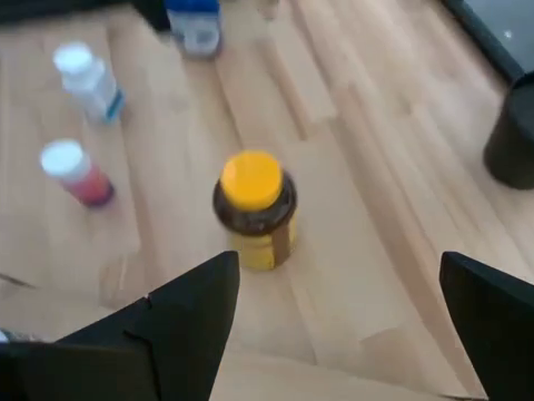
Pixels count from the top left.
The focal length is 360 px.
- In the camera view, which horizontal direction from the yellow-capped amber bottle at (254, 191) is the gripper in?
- Right.
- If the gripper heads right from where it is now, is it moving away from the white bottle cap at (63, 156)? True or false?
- True.
